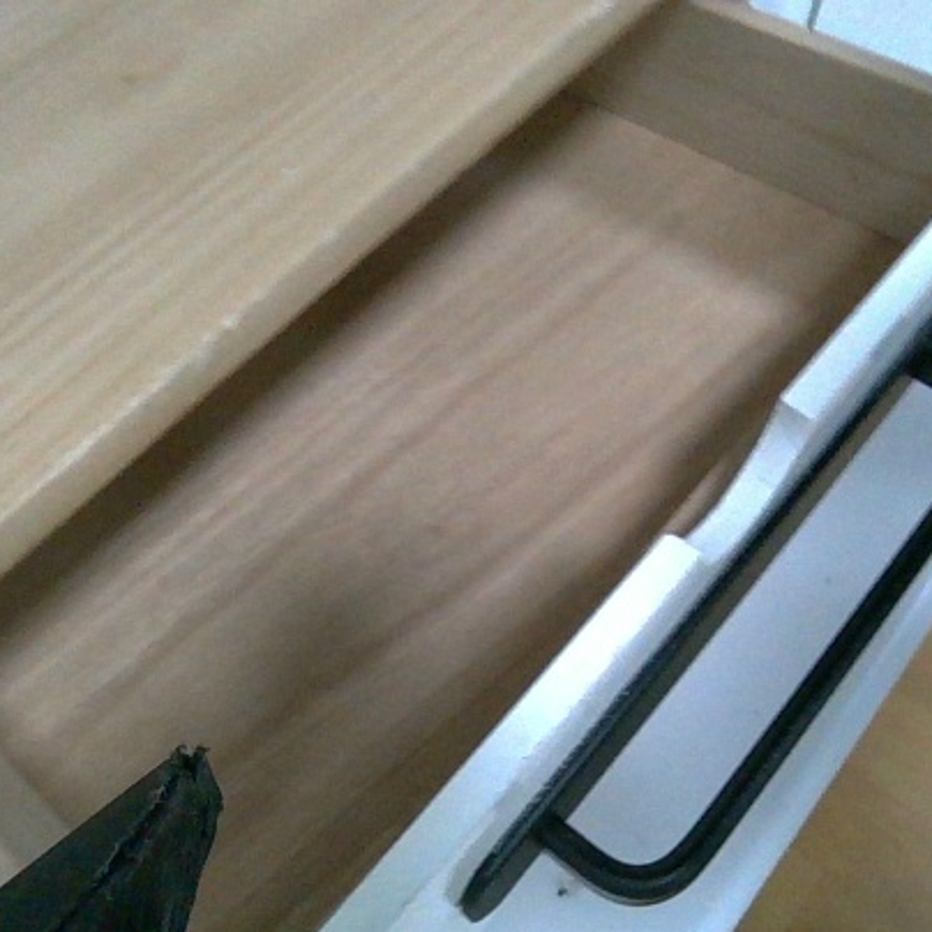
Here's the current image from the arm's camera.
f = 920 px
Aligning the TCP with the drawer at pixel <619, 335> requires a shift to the right.
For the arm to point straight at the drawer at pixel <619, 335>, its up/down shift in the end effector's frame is 21 millimeters down.
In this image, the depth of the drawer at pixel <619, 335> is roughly 320 millimeters.
